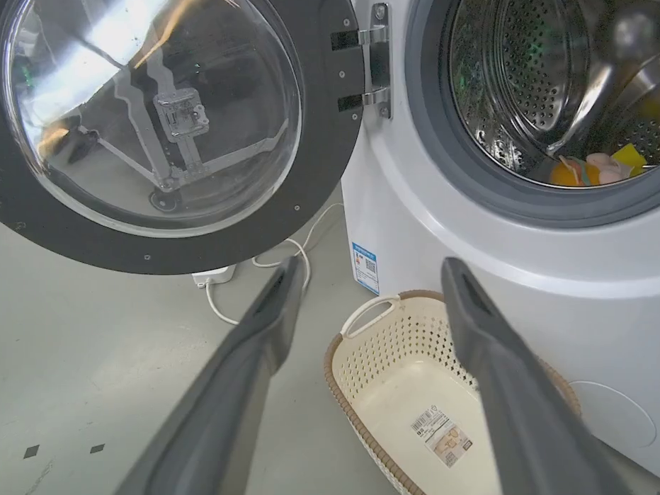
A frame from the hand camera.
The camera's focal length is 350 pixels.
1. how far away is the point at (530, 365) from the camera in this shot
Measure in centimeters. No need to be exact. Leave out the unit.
7
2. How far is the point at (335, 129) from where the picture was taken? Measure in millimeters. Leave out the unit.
469
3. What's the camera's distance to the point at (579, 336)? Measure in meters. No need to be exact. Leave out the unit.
0.39
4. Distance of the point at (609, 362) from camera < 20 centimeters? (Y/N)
N
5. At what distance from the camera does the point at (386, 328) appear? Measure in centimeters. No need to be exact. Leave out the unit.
57
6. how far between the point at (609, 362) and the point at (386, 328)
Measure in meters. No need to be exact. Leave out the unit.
0.31
